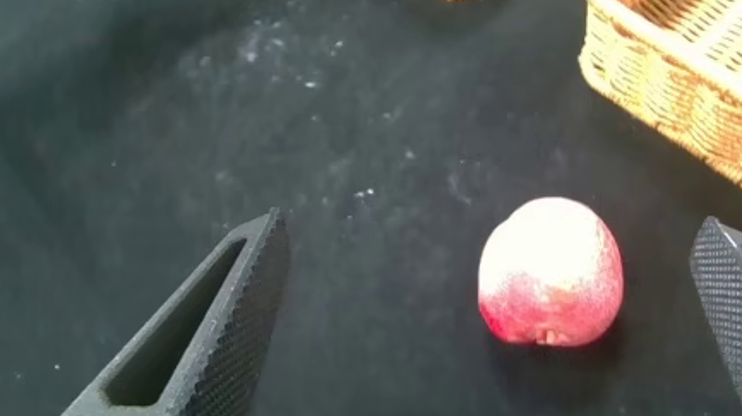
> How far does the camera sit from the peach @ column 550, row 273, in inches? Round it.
Looks like 9 inches.
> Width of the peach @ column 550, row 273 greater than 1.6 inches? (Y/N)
Y
